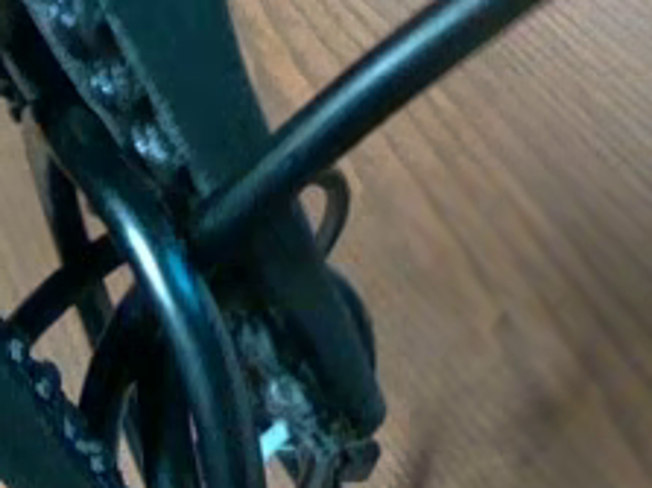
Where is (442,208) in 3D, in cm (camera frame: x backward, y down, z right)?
(-38.0, -1.3, 4.4)

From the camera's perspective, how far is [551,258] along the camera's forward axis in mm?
361

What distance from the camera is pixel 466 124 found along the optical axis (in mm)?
408

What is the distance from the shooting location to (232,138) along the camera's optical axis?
0.269 ft

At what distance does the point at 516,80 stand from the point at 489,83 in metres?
0.01

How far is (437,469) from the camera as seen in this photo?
1.022 ft

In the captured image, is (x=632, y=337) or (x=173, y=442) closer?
(x=173, y=442)

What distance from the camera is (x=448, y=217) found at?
1.240 feet

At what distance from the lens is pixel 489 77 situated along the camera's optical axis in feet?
1.39

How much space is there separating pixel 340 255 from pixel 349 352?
281mm

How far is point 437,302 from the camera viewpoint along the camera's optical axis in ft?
1.16

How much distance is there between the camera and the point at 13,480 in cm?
7.4

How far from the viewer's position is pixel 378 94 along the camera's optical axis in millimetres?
82

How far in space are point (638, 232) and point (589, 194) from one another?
2.5cm

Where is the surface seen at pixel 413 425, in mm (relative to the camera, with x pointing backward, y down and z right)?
(-322, 61, 29)

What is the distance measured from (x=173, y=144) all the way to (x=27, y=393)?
2.5cm

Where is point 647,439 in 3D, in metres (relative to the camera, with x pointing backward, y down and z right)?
(-0.312, 0.063, 0.101)

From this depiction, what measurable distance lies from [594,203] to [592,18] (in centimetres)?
10.8

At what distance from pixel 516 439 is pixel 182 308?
0.25 meters
